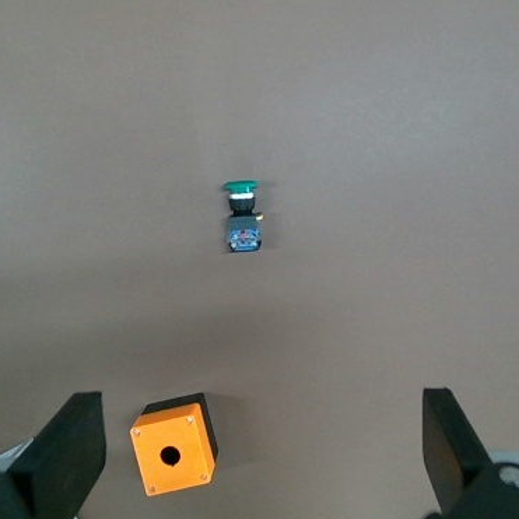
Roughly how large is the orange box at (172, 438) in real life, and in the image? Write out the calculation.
Actual size ≈ 9.5 cm
Endpoints: (164, 402), (185, 488)
Size in the image = √((185 - 164)² + (488 - 402)²) = 89 px
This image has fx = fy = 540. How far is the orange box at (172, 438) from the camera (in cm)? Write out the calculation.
Depth = focal length · actual size / size in the image = 540 · 9.5 / 89 = 57.6 cm
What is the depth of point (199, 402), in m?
0.63
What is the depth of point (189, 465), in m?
0.58
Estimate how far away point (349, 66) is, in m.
0.62
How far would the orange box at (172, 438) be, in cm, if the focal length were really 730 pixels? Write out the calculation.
Depth = focal length · actual size / size in the image = 730 · 9.5 / 89 = 77.9 cm
